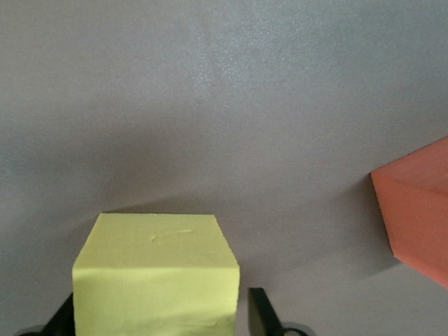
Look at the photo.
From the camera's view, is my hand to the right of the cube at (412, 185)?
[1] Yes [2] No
2
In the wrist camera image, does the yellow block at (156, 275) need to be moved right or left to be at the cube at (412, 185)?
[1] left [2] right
2
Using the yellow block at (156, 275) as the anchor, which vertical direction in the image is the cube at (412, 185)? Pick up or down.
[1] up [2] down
1
